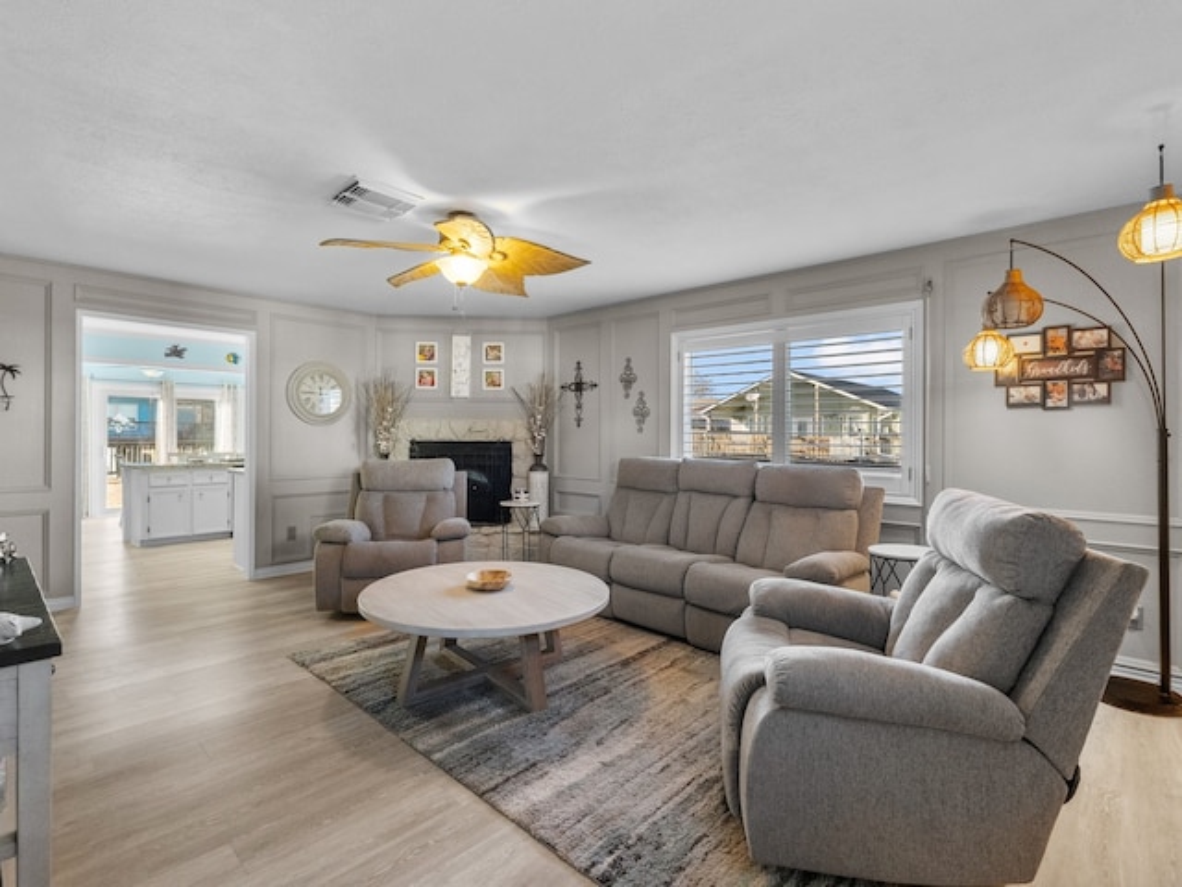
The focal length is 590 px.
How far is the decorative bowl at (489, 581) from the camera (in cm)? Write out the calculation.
Endpoints: (466, 580), (511, 580)
Physical size ≈ 22.6 cm
Size in pixels = 511 − 466 = 45 px
Depth = focal length × physical size ÷ size in pixels = 590 × 22.6 ÷ 45 = 296.3 cm
